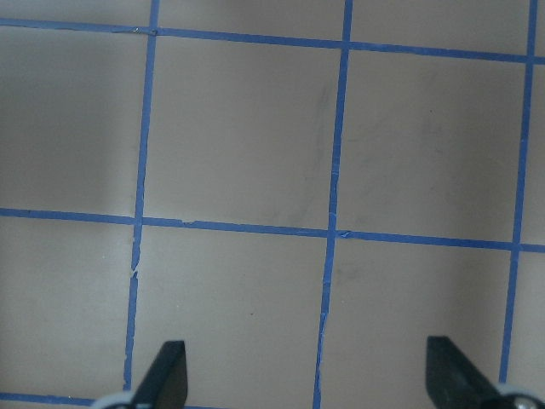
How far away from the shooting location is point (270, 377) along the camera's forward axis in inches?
19.84

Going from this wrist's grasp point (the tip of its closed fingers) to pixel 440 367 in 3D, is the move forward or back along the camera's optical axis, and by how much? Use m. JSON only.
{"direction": "back", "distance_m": 0.028}

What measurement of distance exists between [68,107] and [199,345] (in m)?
0.342

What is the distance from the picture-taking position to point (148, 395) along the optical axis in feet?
0.362

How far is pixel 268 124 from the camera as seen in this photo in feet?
1.629

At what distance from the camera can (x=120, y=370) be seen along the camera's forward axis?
0.502m

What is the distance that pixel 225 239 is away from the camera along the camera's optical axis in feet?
1.638

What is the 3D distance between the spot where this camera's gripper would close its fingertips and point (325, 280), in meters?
0.348

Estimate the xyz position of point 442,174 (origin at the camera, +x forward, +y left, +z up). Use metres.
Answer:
(0.500, -0.213, 0.040)

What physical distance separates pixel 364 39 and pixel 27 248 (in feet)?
1.639

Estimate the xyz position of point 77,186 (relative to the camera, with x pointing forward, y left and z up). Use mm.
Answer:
(496, 246, 25)

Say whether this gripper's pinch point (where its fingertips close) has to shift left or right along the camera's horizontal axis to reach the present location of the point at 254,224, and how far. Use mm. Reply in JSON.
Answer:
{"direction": "left", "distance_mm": 37}

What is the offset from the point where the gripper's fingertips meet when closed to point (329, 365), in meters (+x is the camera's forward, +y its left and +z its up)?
(0.344, -0.059, -0.145)

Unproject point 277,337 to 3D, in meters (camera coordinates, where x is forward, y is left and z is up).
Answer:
(0.503, -0.005, -0.168)

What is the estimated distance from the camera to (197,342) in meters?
0.502

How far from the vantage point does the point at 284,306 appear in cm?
50.2

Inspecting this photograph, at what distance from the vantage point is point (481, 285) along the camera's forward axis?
504 mm

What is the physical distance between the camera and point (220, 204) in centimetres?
49.8

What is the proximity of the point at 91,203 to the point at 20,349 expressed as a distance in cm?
20.9

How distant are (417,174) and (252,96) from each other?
0.230 metres

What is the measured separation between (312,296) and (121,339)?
24.9cm

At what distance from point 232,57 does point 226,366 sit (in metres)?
0.391
